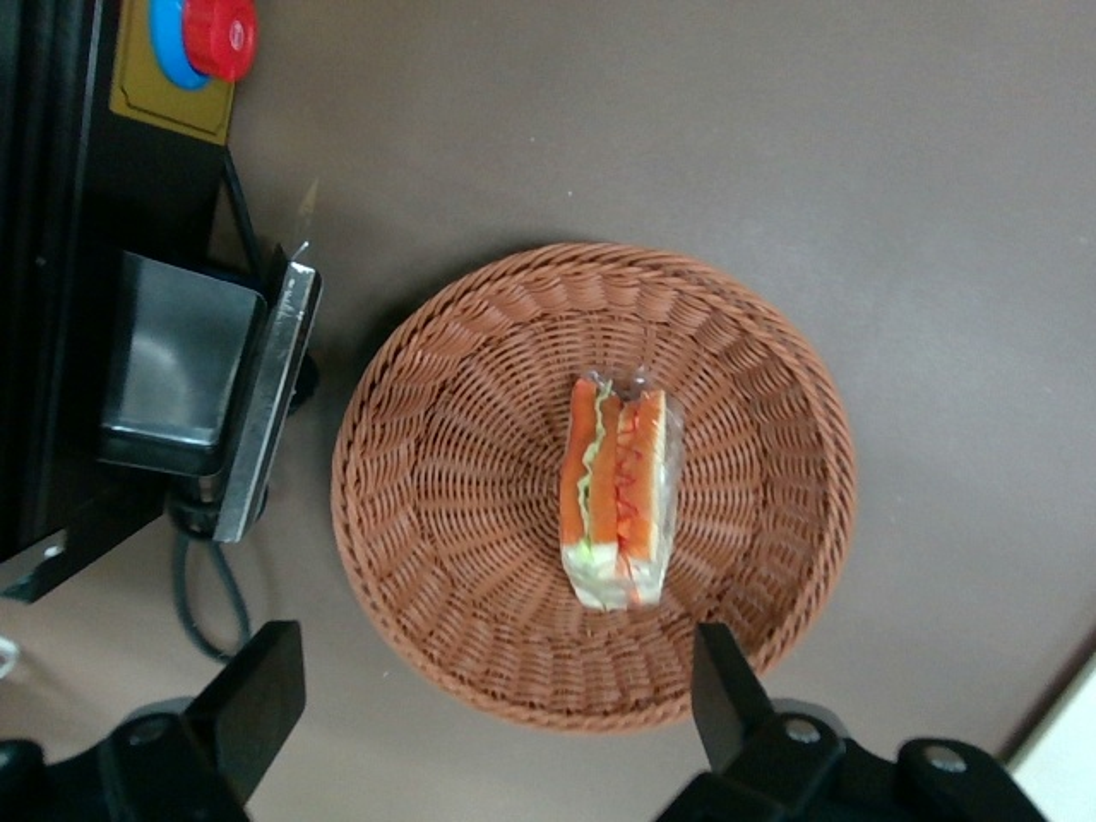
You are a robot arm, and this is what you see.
To shrink the gap between the red button at (216, 31) and the sandwich, which way in the picture should the red button at (216, 31) be slid, right or left?
A. left
B. right
Answer: B
Counting sideways only, which of the sandwich or the red button at (216, 31) sits farther from the right side of the frame?
A. the red button
B. the sandwich
Answer: A
In pixel coordinates with the origin at the top-left and y increasing downward, which has the larger y value: the sandwich or the red button at (216, 31)?
A. the sandwich
B. the red button
Answer: A
